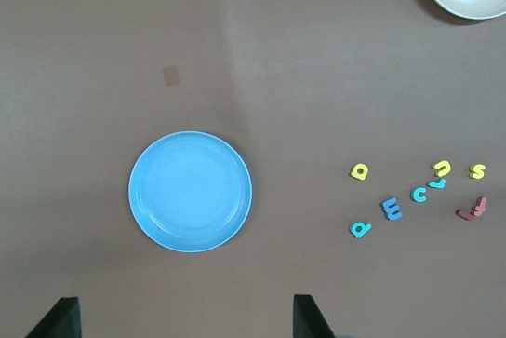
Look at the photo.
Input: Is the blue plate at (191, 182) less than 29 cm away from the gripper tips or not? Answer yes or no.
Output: No.
